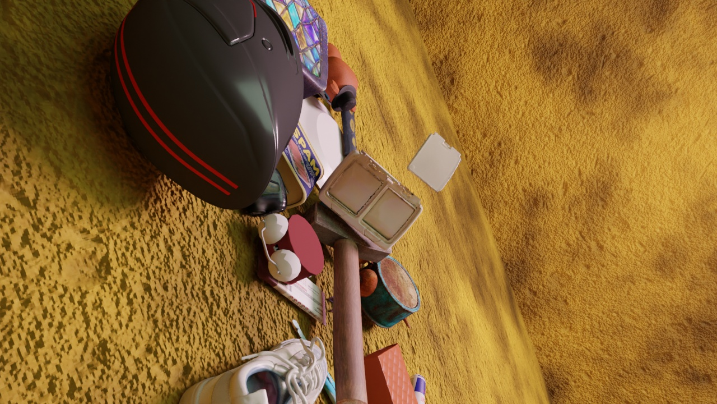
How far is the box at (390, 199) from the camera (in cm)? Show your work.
Edge pixels: (436, 133), (354, 229)
True size ≈ 18.3 cm
Size in pixels = √((436 − 354)² + (229 − 133)²) = 126 px
Focal length ≈ 510 px
Distance from the camera = focal length × true size ÷ size in pixels = 510 × 18.3 ÷ 126 = 74.1 cm
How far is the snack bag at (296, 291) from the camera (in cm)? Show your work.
Edge pixels: (257, 258), (326, 310)
True size ≈ 11.7 cm
Size in pixels = √((326 − 257)² + (310 − 258)²) = 86 px
Distance from the camera = focal length × true size ÷ size in pixels = 510 × 11.7 ÷ 86 = 69.4 cm
